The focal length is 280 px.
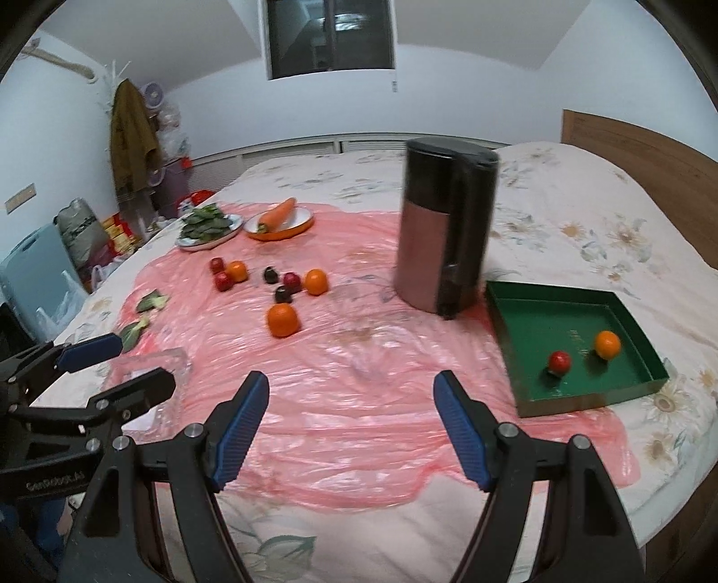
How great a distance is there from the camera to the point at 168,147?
1596 mm

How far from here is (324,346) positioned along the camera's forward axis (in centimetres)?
33.3

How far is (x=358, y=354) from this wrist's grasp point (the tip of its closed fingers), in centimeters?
19.6

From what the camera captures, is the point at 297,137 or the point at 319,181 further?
the point at 297,137

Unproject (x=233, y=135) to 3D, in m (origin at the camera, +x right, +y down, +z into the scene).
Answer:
(-0.951, -1.326, 1.780)

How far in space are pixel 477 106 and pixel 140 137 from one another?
2.364 metres

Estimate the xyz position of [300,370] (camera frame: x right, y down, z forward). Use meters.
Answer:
(-0.057, 0.079, 0.300)

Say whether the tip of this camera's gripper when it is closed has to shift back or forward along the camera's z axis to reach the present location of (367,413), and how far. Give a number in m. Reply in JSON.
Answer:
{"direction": "forward", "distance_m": 0.121}

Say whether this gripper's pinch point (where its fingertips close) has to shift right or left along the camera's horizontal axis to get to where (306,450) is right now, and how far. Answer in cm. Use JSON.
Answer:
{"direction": "left", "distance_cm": 4.2}

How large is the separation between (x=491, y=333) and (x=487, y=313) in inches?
1.61

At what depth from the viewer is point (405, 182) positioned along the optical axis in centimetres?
33.8

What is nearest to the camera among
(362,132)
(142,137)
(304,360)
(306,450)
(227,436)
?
(227,436)

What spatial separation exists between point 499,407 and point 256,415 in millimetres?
247

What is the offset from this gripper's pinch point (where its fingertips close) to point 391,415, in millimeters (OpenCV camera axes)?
(36, 73, 116)

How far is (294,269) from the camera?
1.594 ft

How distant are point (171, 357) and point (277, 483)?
225mm

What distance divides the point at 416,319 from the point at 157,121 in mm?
2468

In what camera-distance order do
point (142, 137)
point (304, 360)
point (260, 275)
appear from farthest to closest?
1. point (142, 137)
2. point (260, 275)
3. point (304, 360)

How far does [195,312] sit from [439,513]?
1.402 feet

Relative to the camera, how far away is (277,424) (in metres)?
0.241

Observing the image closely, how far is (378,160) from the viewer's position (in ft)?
4.029

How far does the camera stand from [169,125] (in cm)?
154.6

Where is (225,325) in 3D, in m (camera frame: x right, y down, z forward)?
(-0.185, 0.036, 0.376)

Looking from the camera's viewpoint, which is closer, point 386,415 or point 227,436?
point 227,436

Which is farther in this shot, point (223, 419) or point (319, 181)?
point (319, 181)

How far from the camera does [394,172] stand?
3.346 feet

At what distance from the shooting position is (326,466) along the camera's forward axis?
20.8 cm
